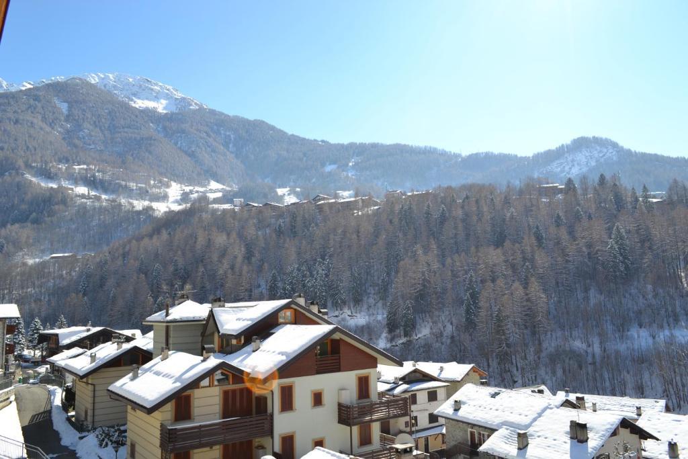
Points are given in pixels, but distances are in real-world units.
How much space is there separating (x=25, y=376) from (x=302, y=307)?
37547 mm

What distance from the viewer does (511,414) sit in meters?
28.2

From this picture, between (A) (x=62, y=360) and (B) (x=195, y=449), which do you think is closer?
(B) (x=195, y=449)

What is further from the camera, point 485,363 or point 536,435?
point 485,363

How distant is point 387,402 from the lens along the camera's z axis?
75.7 ft

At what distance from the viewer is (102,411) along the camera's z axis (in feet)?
96.5

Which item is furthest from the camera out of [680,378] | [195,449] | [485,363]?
[485,363]

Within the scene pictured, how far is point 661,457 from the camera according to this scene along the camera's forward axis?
2873cm

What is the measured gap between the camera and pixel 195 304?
32.9 meters

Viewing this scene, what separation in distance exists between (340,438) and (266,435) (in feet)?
12.7

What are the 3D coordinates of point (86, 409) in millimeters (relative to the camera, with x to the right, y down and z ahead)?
(-16302, 11392, 30109)

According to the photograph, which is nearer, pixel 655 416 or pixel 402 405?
pixel 402 405

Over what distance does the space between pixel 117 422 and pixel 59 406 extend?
969 centimetres

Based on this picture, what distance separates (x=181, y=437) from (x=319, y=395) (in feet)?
20.7

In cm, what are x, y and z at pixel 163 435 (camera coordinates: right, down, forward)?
(-691, 790, 1823)

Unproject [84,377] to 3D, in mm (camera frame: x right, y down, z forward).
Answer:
(-15586, 8871, 28562)

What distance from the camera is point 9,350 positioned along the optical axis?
40312 millimetres

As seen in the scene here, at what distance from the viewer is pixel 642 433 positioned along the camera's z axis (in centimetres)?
2702

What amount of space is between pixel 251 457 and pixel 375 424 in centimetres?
632

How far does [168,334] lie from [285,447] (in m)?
13.0

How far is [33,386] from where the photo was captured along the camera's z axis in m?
35.1

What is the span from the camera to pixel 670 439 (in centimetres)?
3116

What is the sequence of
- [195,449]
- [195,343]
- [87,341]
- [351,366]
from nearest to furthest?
[195,449] → [351,366] → [195,343] → [87,341]
